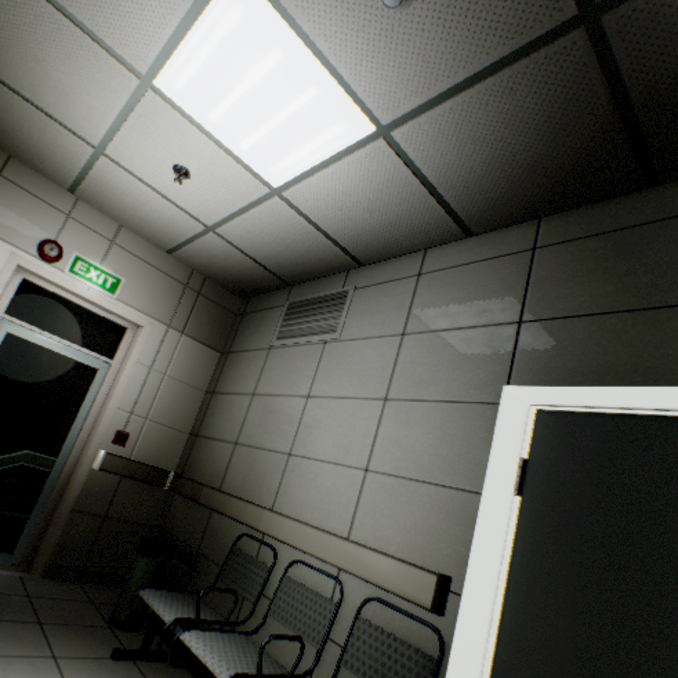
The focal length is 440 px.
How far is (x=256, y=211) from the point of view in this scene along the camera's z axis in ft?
11.6

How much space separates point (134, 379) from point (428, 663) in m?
3.61

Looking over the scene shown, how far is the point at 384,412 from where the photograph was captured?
2.92m

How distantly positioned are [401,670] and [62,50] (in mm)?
3794

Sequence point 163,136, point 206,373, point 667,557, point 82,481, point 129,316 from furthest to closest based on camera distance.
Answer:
point 206,373 > point 129,316 > point 82,481 > point 163,136 > point 667,557

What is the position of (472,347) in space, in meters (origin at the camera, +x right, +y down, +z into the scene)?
(0.79, 0.06, 2.69)

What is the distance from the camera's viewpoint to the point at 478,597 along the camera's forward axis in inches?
77.1

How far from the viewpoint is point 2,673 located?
2097 mm

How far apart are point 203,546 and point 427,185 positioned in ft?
10.7

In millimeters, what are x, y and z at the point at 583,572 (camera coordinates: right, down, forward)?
(972, 940, 1759)

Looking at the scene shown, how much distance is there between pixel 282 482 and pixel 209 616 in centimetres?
101

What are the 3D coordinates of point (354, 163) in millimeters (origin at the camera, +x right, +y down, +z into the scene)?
(80, -1051, 2798)

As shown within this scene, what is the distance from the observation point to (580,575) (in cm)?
176

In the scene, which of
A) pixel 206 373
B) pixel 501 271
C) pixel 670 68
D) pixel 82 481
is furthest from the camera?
pixel 206 373

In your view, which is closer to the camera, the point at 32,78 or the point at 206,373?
the point at 32,78

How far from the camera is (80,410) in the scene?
409 centimetres

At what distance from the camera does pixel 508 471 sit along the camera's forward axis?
215cm

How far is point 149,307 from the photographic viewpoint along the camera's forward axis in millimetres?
4509

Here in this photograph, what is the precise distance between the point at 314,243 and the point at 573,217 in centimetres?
187

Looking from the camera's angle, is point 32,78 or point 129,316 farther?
point 129,316

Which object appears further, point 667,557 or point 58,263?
point 58,263

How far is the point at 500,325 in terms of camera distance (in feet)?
8.65

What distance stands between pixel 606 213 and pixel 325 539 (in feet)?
8.06
